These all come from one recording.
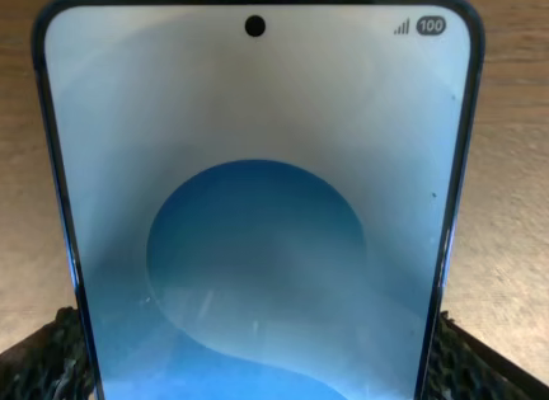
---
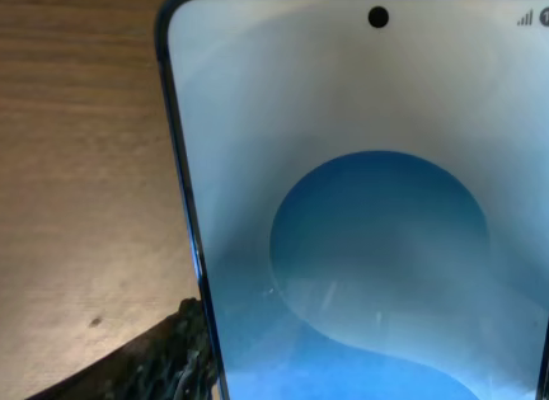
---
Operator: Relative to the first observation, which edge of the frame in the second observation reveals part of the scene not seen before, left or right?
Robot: Left
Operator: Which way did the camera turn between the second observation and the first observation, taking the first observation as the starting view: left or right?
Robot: Left
